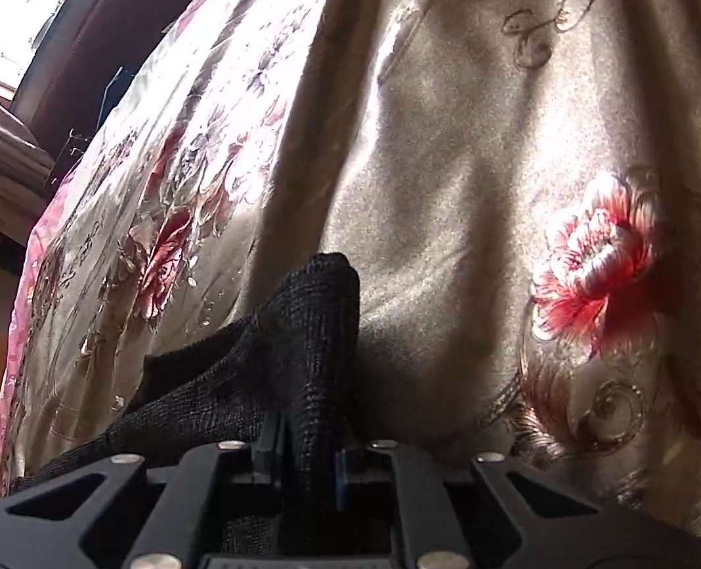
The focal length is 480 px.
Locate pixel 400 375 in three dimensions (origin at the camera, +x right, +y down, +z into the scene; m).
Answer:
(0.017, 0.030, 0.161)

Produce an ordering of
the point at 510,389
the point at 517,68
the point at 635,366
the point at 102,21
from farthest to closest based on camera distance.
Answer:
the point at 102,21 → the point at 517,68 → the point at 510,389 → the point at 635,366

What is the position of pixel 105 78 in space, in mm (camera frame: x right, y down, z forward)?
(-1058, -935, 1849)

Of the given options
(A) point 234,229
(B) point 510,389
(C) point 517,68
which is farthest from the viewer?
(A) point 234,229

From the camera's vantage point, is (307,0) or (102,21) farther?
(102,21)

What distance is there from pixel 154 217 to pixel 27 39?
238.2 cm

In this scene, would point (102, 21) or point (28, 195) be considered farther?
point (28, 195)

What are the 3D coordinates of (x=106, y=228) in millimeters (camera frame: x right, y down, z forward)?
(-331, -80, 612)

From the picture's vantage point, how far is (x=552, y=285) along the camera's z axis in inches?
5.34

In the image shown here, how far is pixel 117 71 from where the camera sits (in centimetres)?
184.2

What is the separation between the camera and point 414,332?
0.541 ft

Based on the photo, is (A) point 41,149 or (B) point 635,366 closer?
(B) point 635,366

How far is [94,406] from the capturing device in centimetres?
37.8

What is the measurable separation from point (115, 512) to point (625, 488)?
11.1 cm

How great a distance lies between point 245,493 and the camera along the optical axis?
0.085 metres

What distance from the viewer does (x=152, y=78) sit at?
2.766 feet

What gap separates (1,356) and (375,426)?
1.749 metres

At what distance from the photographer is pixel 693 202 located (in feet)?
0.362

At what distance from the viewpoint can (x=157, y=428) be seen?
190 mm

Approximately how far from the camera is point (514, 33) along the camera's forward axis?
0.615ft

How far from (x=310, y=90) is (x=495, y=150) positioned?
13.0 centimetres

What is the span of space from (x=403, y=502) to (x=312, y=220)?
6.99 inches

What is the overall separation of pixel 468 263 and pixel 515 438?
62 mm
